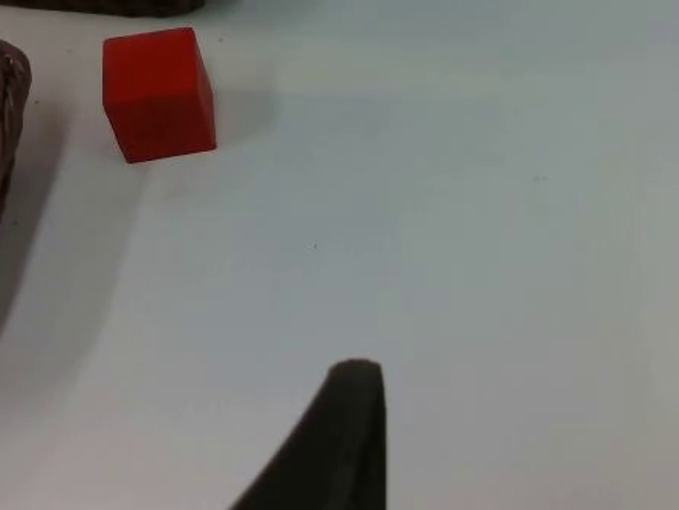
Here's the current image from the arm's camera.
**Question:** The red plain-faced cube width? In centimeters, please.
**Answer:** 5.6 cm

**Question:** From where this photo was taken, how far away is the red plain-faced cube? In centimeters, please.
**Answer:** 46.9 cm

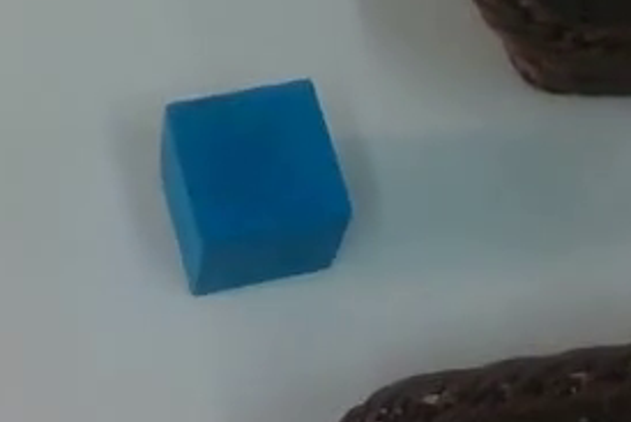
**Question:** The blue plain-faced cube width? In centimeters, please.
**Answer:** 5.8 cm

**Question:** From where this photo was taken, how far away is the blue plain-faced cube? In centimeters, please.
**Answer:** 43.8 cm

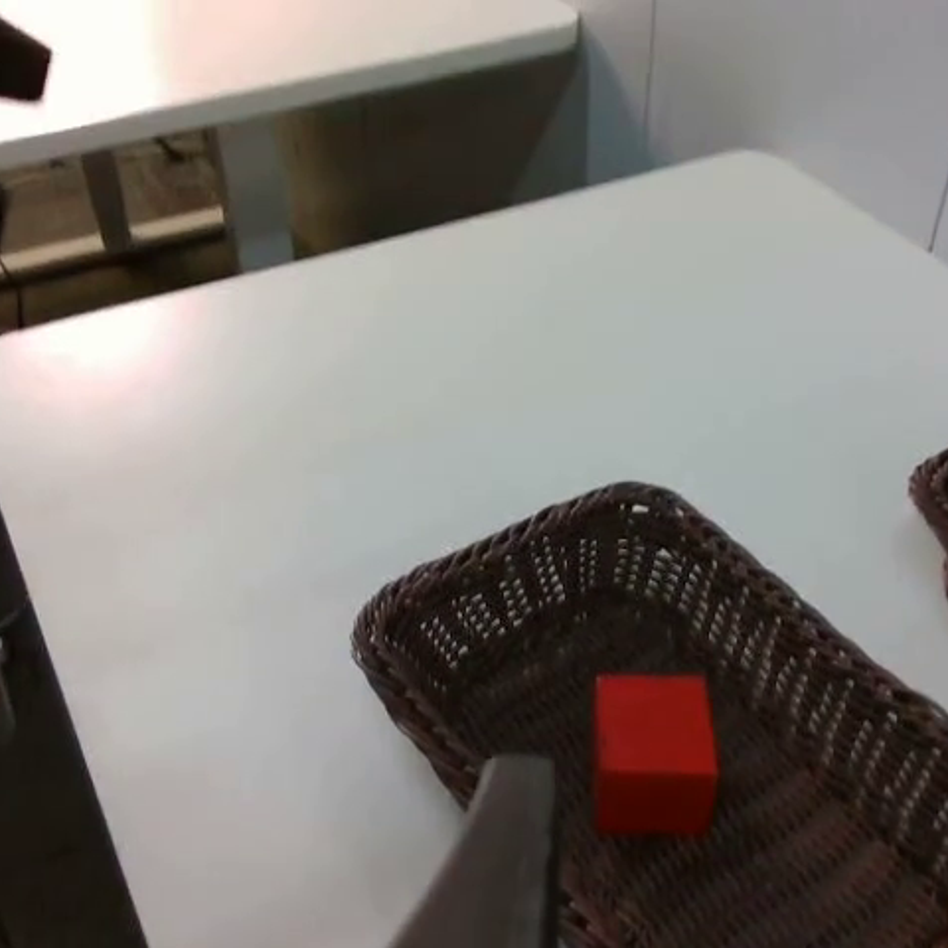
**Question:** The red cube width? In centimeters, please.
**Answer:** 5.1 cm

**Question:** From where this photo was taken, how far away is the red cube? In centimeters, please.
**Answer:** 50.6 cm

